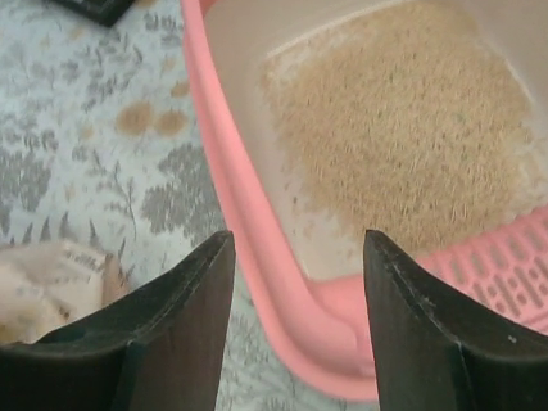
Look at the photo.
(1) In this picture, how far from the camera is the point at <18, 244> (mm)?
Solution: 488mm
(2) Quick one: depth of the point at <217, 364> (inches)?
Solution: 4.8in
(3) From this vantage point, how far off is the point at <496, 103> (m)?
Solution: 0.413m
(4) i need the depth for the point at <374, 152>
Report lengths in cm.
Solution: 40.5cm
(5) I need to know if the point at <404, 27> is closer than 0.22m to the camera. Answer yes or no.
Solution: no
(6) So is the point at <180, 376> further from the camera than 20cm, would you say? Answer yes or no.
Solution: no
